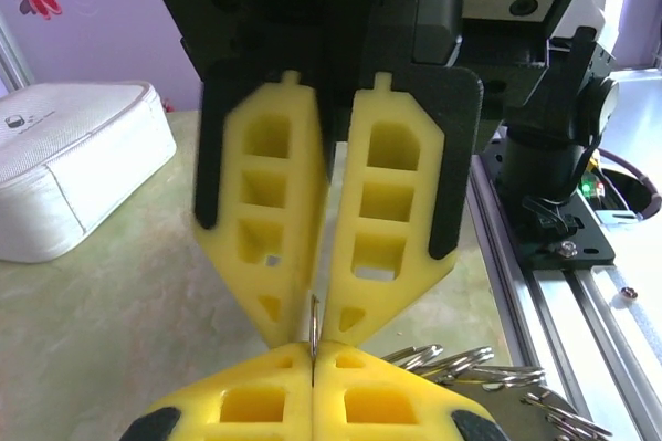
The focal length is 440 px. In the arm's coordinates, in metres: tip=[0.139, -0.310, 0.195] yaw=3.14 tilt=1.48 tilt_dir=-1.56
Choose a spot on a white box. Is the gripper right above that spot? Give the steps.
White box: pixel (51, 156)
Going straight down, the gripper lands at: (313, 336)
Error right in the picture ≈ -0.272 m
Error up in the picture ≈ 0.306 m
Picture right, in the arm's axes = (cos(yaw), sin(yaw)) = (cos(3.14), sin(3.14)) = (-1.000, 0.002)
Picture up, in the arm's axes = (-sin(yaw), cos(yaw)) = (-0.002, -1.000)
Move = error right × picture right + error up × picture up = -0.272 × (-1.000, 0.002) + 0.306 × (-0.002, -1.000) = (0.271, -0.307) m
Goal = tip + move = (0.139, -0.310) + (0.271, -0.307) = (0.410, -0.617) m
Length of the move = √(0.271² + (-0.307)²) = 0.409 m
Lined up (within 0.02 m)? 0.409 ≥ 0.02, so no
